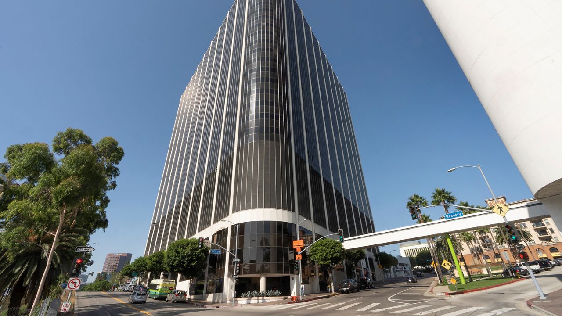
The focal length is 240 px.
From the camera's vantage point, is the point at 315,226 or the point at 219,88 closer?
the point at 315,226

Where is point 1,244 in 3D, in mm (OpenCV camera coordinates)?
(-21219, 6584, 18266)

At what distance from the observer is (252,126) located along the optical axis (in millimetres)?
47312

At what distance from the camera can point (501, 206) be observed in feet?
61.1

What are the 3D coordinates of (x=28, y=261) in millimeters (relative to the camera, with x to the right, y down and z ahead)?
(-24657, 10107, 23516)

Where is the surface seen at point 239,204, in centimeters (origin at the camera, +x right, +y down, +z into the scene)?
(-707, 805, 4144)

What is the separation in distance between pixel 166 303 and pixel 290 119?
38456 mm

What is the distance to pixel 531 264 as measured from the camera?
44656mm

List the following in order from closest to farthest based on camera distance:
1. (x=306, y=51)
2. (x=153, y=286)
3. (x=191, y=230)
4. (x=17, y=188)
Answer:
1. (x=17, y=188)
2. (x=153, y=286)
3. (x=191, y=230)
4. (x=306, y=51)

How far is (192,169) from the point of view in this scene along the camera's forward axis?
74938 millimetres

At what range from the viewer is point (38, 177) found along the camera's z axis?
20422 millimetres

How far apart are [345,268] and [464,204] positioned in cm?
3086

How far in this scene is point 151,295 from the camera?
48188 mm

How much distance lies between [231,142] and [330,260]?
97.2 feet

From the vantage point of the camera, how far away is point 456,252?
78.7 metres

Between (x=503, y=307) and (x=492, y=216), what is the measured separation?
24574 mm

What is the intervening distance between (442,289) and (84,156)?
3948cm

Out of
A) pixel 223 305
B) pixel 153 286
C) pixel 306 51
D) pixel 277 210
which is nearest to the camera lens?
pixel 223 305

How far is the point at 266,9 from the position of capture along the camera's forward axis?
205 feet

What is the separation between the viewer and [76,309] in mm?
24859

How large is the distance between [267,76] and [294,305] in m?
43.3

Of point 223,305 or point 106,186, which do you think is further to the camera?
point 223,305
